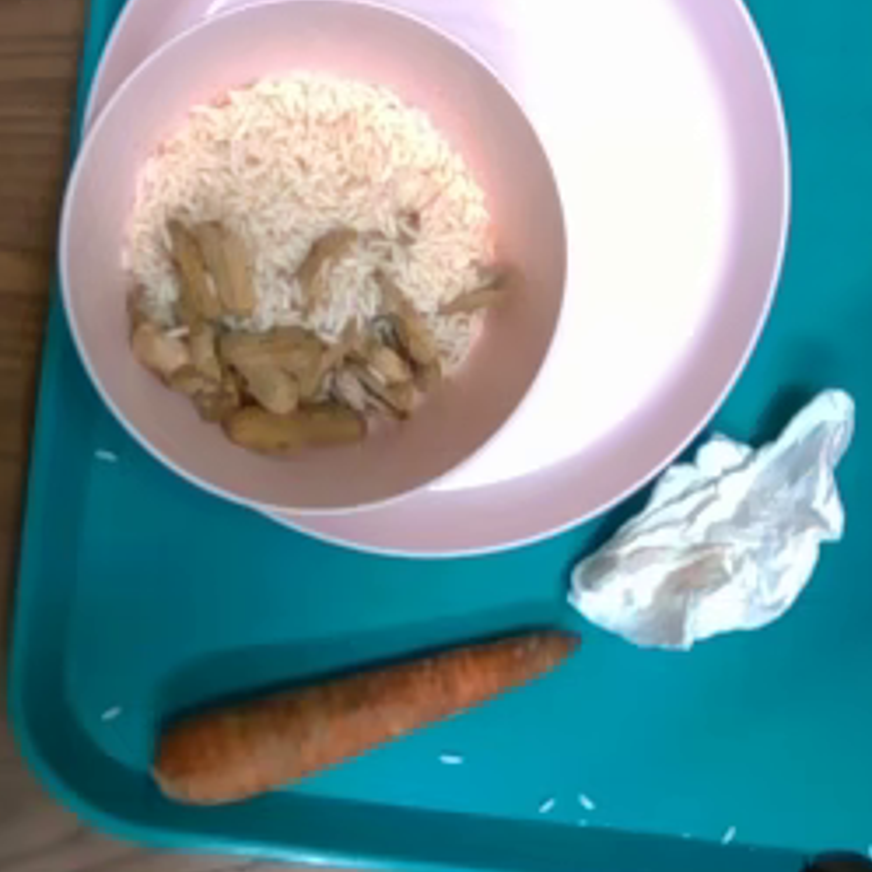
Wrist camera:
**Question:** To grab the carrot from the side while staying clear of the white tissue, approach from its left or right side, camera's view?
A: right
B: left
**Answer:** B

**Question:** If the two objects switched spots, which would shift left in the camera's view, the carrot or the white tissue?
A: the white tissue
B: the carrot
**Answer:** A

